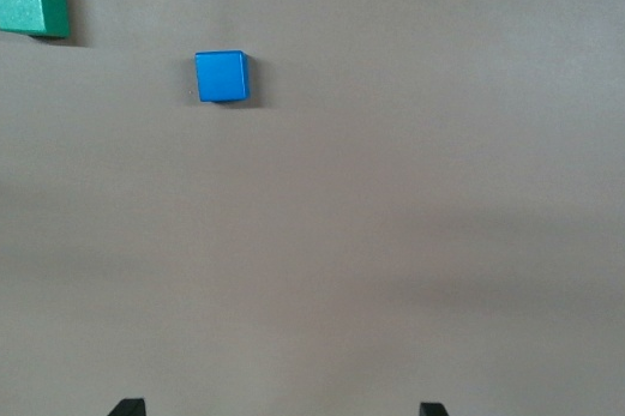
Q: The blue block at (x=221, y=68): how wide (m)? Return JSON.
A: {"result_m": 0.053}
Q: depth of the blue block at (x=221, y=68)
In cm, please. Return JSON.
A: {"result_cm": 48.6}
